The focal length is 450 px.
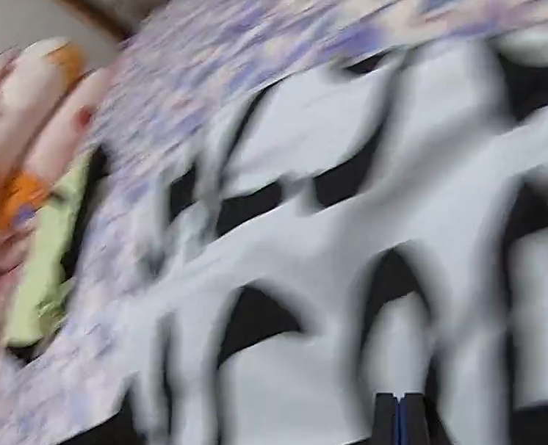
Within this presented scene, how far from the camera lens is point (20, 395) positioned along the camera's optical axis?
61.5cm

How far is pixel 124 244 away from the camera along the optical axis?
0.446m

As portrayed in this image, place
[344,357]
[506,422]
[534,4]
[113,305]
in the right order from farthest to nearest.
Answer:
[113,305]
[534,4]
[344,357]
[506,422]

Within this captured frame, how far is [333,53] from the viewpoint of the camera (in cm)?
28.9

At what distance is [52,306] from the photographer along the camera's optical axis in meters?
0.523

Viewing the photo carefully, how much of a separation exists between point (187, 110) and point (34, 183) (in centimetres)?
82.3

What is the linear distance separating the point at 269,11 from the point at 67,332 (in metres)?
0.435

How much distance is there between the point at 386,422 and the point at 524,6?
0.215m

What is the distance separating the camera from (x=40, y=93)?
1161 mm

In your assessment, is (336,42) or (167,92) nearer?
(336,42)

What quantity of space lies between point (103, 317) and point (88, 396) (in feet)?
0.248

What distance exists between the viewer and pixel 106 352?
0.371 metres

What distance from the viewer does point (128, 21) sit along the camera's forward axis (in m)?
2.203

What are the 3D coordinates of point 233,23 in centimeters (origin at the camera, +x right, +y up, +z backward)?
(-6.7, 26.7, -56.6)

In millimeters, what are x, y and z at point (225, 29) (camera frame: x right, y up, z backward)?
(-78, 262, -577)

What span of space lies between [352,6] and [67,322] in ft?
1.524

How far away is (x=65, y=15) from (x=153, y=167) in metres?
2.135

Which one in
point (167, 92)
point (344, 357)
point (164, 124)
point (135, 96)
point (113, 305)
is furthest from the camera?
point (135, 96)

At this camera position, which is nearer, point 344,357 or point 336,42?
point 344,357

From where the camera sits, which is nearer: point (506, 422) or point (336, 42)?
point (506, 422)

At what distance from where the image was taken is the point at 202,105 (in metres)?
0.460

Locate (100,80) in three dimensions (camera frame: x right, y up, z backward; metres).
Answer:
(-0.582, 0.461, -1.335)

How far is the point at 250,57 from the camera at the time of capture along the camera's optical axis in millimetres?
429
